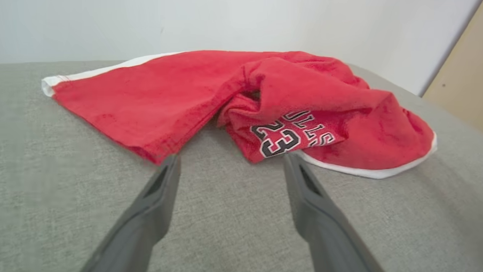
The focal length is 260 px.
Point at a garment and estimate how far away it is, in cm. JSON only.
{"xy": [289, 97], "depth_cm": 18.7}
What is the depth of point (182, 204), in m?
0.17
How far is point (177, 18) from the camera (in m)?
0.50
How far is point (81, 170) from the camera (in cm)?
16.7
